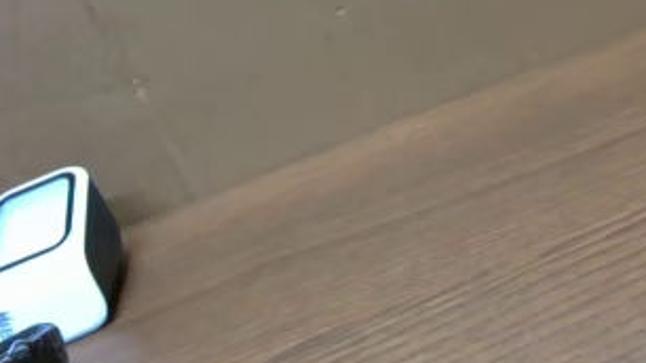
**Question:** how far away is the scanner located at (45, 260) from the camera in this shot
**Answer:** Roughly 51.7 cm from the viewpoint.

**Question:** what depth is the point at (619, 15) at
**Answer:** Looks like 58.8 cm.

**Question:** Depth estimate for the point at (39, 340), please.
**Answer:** Around 9.5 cm.

